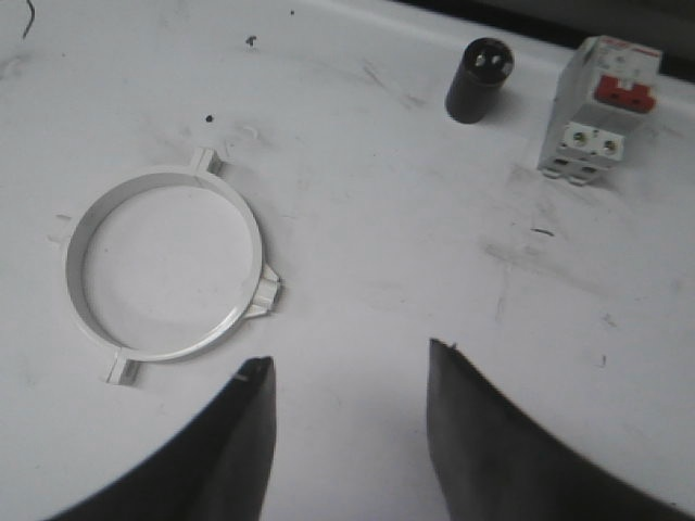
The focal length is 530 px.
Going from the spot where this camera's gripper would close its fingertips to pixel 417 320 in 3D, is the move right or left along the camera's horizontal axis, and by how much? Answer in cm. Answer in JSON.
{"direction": "right", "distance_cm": 4.3}

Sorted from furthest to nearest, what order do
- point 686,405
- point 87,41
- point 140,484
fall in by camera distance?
point 87,41 > point 686,405 > point 140,484

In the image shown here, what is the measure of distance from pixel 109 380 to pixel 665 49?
418 millimetres

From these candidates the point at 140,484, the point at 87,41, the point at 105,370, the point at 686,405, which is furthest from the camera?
the point at 87,41

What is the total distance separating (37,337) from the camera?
326 millimetres

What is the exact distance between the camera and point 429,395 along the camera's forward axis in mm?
114

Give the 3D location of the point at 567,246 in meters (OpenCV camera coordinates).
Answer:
(0.144, -0.001, 0.347)

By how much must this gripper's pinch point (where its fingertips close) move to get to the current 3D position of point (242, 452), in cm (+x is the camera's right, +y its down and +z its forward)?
(-1.9, 0.1, -3.0)

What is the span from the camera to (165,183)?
34.9 centimetres

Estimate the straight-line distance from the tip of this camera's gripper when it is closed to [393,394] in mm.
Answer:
215

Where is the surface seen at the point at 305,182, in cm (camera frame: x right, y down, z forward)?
(-2.6, -4.3, 35.5)

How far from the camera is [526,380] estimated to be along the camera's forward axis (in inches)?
12.80

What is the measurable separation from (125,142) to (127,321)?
0.394 feet

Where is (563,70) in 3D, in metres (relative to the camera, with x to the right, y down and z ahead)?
(0.153, -0.124, 0.376)

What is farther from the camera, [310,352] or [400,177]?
[400,177]

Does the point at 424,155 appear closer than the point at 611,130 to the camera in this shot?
No

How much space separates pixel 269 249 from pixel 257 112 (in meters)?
0.10

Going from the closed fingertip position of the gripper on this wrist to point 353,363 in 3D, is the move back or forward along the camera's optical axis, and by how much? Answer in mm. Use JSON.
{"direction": "forward", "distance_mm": 210}

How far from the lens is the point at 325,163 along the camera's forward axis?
0.36 m

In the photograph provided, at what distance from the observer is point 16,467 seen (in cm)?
30.7

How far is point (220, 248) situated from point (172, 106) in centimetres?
10.6

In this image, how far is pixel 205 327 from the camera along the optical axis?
330mm

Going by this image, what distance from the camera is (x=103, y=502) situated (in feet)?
0.21

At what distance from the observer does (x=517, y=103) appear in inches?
14.58

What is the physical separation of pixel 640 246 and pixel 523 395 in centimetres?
12.4

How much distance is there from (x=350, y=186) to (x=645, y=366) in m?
0.21
